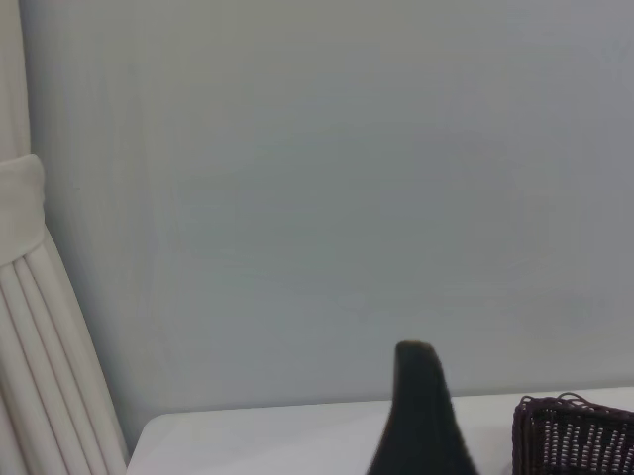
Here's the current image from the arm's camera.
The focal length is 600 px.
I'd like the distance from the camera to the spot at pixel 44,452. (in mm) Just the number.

667

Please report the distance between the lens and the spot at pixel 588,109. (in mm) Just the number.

708

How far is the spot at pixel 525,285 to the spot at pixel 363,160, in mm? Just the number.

275

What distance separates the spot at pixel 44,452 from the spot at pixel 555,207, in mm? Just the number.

656

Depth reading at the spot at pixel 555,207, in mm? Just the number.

754

